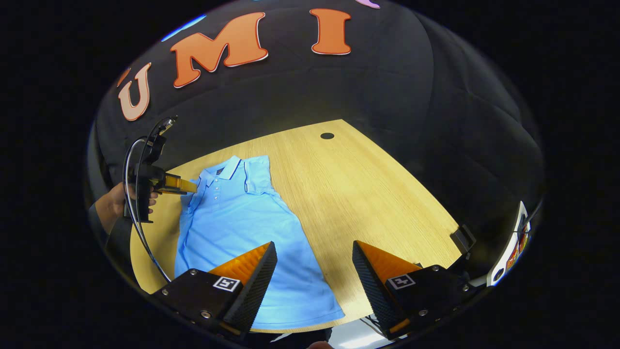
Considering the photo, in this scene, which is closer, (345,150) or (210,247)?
(210,247)

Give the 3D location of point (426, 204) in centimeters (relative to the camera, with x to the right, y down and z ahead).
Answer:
(27.7, 7.2, 29.7)

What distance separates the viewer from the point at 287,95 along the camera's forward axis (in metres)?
0.490

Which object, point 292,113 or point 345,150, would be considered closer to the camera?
point 345,150

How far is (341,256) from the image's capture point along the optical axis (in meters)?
0.243

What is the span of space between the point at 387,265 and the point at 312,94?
61.0cm

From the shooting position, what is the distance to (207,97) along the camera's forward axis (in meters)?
0.385

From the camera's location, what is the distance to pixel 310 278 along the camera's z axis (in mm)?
213

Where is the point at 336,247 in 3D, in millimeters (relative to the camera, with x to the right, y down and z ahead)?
(47, 145, 259)

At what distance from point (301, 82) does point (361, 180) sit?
43.4 centimetres

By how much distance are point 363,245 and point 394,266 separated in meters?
0.045

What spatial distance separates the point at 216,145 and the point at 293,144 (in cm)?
34.3

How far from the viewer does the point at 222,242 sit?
0.886 ft

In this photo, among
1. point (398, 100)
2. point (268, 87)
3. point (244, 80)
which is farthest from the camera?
point (398, 100)

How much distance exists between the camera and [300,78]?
44.5cm

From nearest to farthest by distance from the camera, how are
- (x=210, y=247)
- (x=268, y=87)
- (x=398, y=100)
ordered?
(x=210, y=247)
(x=268, y=87)
(x=398, y=100)

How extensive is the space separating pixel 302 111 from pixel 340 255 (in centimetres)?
57.1

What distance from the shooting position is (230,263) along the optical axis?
0.300 feet

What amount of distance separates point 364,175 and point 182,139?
71.0cm

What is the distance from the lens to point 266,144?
1.874ft

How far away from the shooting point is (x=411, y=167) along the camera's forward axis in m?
0.763

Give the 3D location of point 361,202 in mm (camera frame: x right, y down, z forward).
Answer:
(112, 60, 332)
